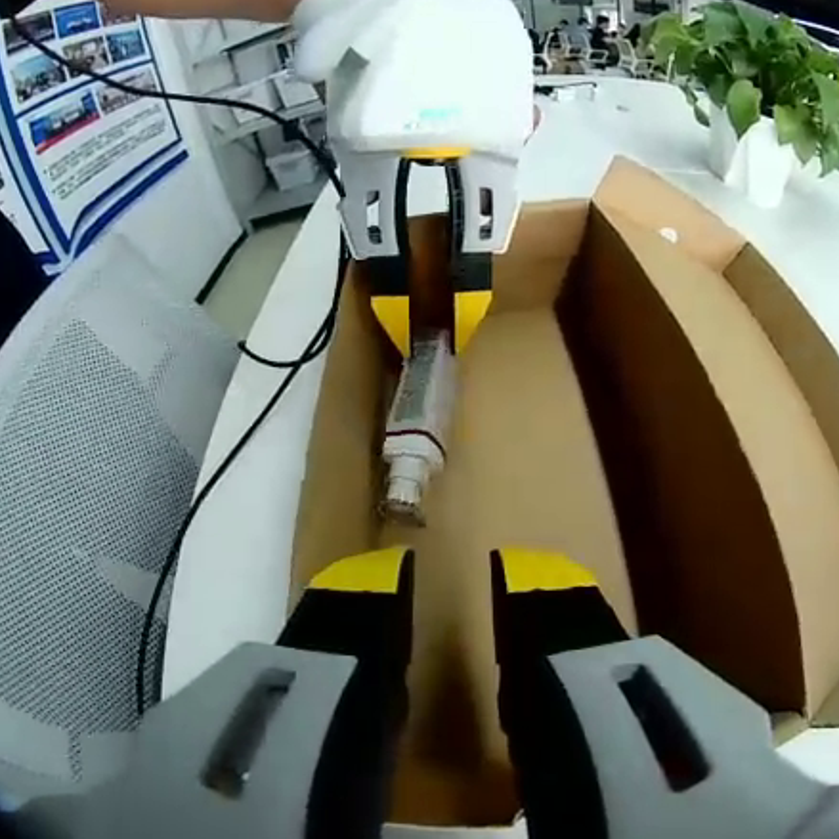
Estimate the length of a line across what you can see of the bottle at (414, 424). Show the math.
Physical size ≈ 3.0 cm
Edges: (388, 421), (447, 430)
Size in the image = sqrt((447 - 388)^2 + (430 - 421)^2) = 60 px
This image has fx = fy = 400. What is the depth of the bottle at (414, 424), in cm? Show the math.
Distance = focal length * physical size / size in the image = 400 * 3.0 / 60 = 20.0 cm
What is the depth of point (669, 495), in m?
0.159
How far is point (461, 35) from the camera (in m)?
0.090
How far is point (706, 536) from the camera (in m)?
0.127
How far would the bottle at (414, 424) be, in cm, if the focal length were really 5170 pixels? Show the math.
Distance = focal length * physical size / size in the image = 5170 * 3.0 / 60 = 258.5 cm
